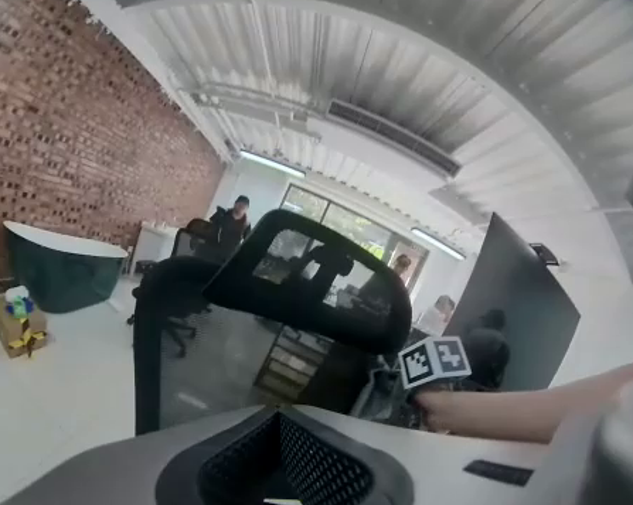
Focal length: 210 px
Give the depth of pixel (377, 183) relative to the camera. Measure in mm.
Roughly 3237 millimeters.
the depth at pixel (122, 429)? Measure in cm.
Roughly 53.0 centimeters.
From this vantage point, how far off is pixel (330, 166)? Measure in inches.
Roughly 130.2 inches.
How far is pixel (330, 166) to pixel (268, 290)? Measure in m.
Roughly 3.345 meters.
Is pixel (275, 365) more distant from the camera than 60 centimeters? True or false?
False.
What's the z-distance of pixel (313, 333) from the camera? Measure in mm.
Roughly 314 millimeters.
